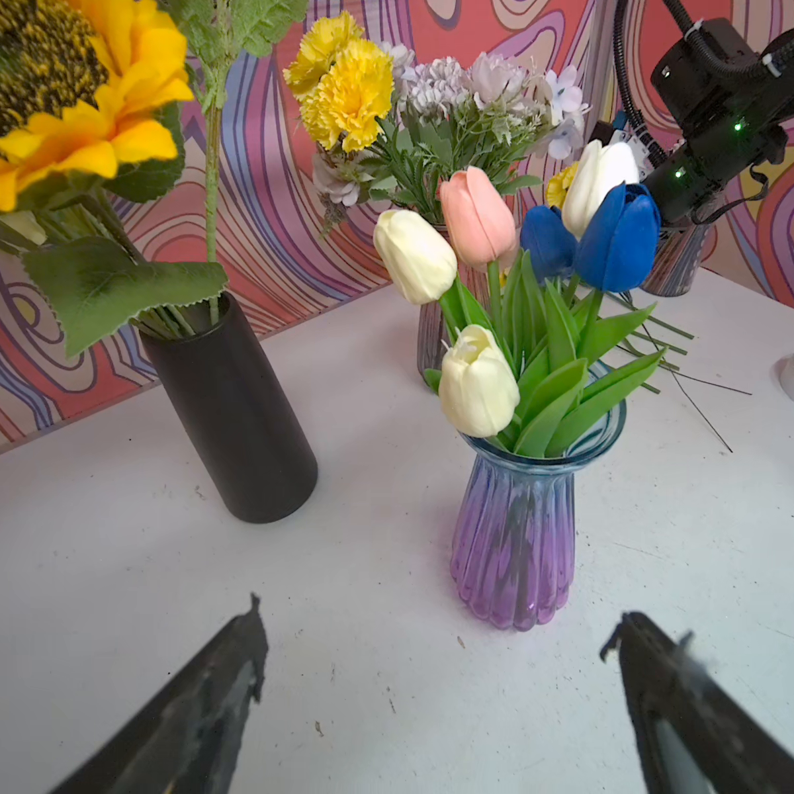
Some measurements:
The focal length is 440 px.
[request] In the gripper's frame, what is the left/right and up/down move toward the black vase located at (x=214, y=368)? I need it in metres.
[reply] Move 0.166m left and 0.049m down.
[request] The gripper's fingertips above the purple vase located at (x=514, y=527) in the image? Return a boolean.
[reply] False.
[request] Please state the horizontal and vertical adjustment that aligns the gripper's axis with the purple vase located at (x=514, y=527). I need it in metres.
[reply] You'd move 0.051m right and 0.118m down.
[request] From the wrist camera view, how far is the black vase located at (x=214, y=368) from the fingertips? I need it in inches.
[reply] 11.7in from the fingertips.
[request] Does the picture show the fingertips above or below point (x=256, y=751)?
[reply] In the picture, the fingertips are above point (x=256, y=751).
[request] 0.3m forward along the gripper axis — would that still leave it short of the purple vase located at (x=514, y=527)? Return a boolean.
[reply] false
